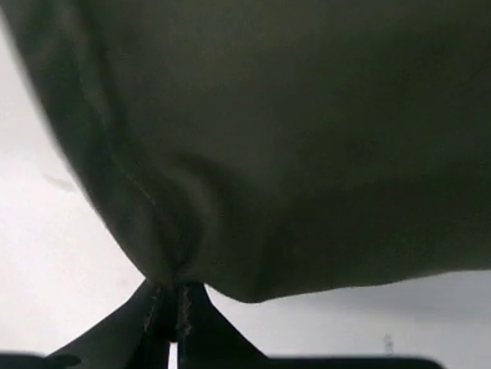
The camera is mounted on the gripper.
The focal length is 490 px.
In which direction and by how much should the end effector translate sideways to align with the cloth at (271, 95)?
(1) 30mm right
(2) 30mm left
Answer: (1) 30mm right
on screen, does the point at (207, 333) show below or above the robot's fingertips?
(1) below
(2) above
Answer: (1) below
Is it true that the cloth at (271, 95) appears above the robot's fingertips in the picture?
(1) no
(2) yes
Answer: (2) yes
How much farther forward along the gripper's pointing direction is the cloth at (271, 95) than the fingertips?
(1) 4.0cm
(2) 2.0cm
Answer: (1) 4.0cm
